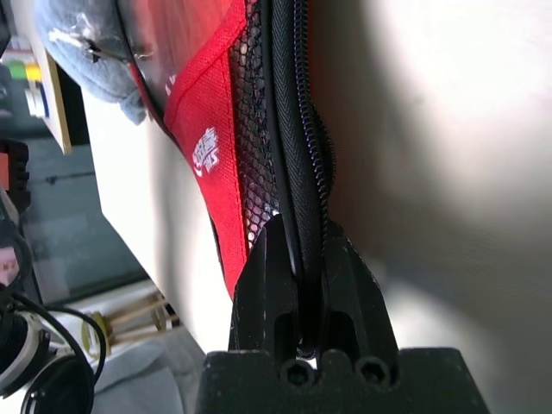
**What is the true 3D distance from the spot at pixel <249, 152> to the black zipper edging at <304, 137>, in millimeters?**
Estimated: 38 millimeters.

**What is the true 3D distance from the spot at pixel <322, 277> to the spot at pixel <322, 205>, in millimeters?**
Estimated: 20 millimeters.

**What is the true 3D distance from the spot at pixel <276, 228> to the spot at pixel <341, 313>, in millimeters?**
Estimated: 37 millimeters.

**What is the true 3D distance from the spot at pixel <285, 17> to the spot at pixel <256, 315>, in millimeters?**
Estimated: 78 millimeters.

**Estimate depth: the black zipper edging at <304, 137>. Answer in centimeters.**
Roughly 9.1 centimeters from the viewpoint.

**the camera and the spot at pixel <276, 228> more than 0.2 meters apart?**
Nope.

